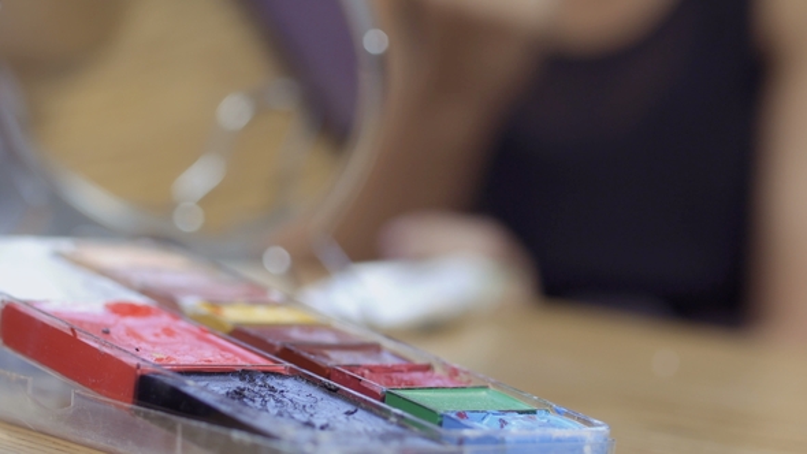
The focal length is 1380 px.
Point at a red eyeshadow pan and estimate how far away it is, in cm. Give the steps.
Pixel: (394, 379)
Opposite edges: (331, 378), (471, 380)
Span in pixels = sqrt((471 - 331)^2 + (380 - 378)^2) = 140 px
Physical span ≈ 2.7 cm
Depth = focal length * physical span / span in pixels = 1380 * 2.7 / 140 = 26.6 cm
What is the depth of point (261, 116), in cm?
37.4
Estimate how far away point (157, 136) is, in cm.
37.3
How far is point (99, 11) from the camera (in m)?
0.352
